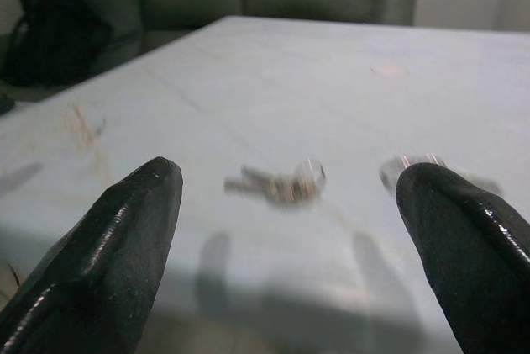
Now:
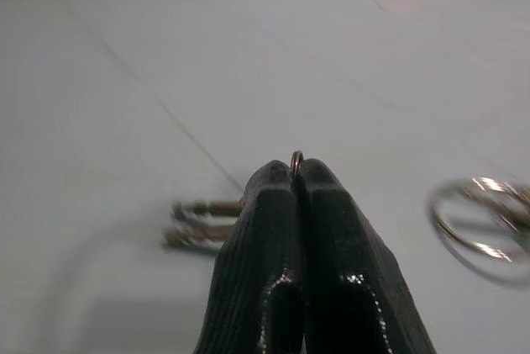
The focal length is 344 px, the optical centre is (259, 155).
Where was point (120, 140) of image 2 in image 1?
[191, 151]
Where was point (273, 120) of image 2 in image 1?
[280, 140]
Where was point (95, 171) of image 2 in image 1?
[180, 165]
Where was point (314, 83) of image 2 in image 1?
[308, 121]
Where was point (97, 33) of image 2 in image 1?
[167, 97]
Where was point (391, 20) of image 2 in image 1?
[369, 82]
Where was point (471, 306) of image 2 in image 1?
[376, 214]
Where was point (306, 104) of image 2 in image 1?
[301, 132]
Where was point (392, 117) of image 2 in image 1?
[355, 138]
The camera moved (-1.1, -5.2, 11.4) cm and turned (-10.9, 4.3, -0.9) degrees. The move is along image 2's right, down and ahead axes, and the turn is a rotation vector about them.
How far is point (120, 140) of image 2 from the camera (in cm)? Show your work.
Match in image 1: (191, 151)
Lens distortion: small
Without the rotation = (191, 151) rotated by (10.9, -4.3, 0.9) degrees = (162, 83)
Parallax in y = 83 - 140 = -57 px
Pixels from centre = 83 - 155 = -72 px
Depth = (focal length * move down - pixels from centre * move ahead) / parallax = (344 * (-5.2) - (-72) * 11.4) / (-57) = (-1788.8 - (-820.8)) / (-57) = -968 / (-57) = 17.0 cm
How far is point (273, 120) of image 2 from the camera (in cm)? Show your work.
Match in image 1: (280, 140)
Lens distortion: small
Without the rotation = (280, 140) rotated by (10.9, -4.3, 0.9) degrees = (255, 73)
Parallax in y = 73 - 120 = -47 px
Pixels from centre = 73 - 155 = -82 px
Depth = (focal length * move down - pixels from centre * move ahead) / parallax = (344 * (-5.2) - (-82) * 11.4) / (-47) = (-1788.8 - (-934.8)) / (-47) = -854 / (-47) = 18.2 cm
